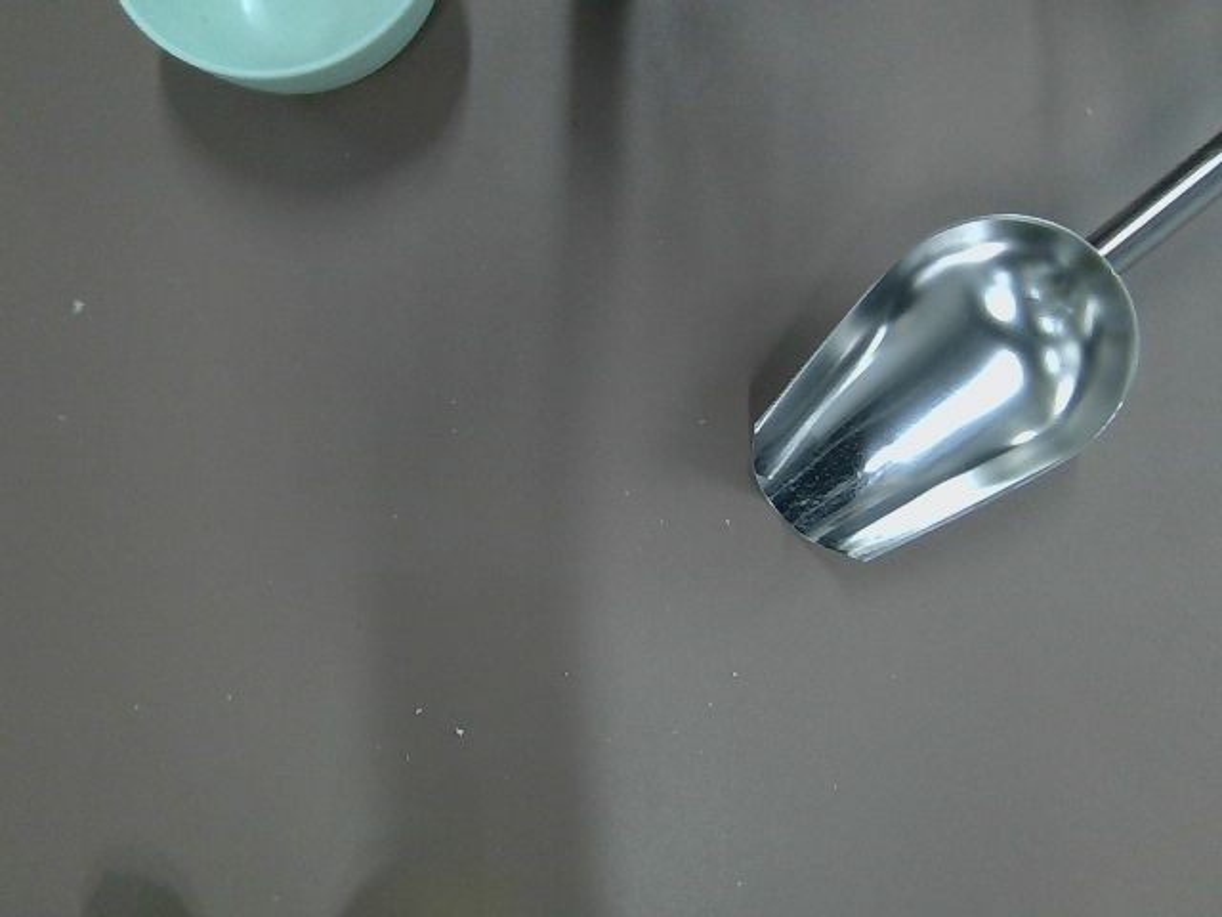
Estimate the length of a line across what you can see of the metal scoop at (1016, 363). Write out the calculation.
Physical span ≈ 9.8 cm
Endpoints: (947, 228), (1066, 459)
Span in pixels = √((1066 - 947)² + (459 - 228)²) = 260 px
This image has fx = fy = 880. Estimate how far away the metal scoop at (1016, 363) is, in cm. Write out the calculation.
Depth = focal length · physical span / span in pixels = 880 · 9.8 / 260 = 33.2 cm
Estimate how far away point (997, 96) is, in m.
0.363
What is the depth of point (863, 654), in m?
0.359
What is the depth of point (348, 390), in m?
0.373
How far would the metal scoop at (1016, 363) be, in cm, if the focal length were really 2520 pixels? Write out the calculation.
Depth = focal length · physical span / span in pixels = 2520 · 9.8 / 260 = 95.0 cm
